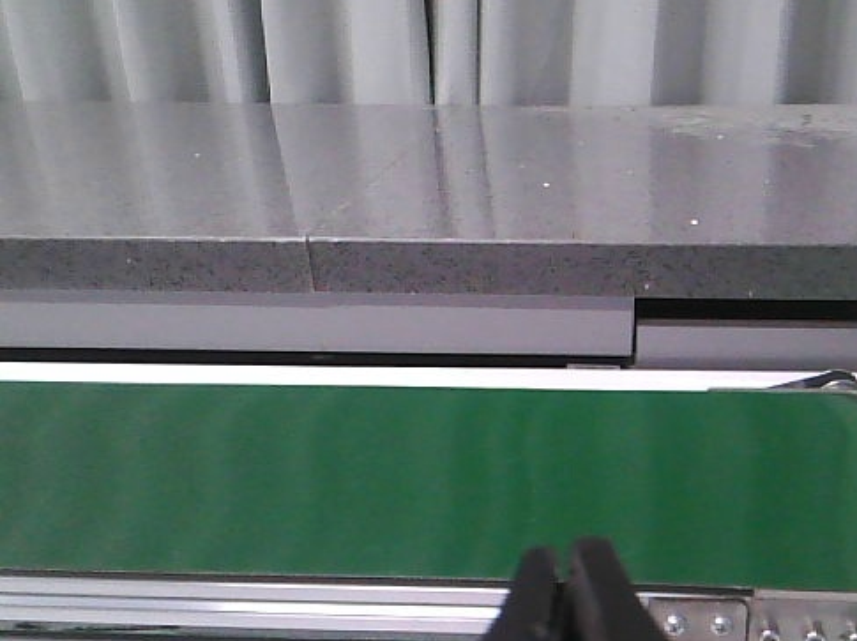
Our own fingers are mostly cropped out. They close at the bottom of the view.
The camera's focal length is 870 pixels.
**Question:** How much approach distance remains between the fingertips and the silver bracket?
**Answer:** Approx. 15.2 centimeters.

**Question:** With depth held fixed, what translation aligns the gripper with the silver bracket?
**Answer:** The move is 4.5 centimeters to the right and 11.6 centimeters down.

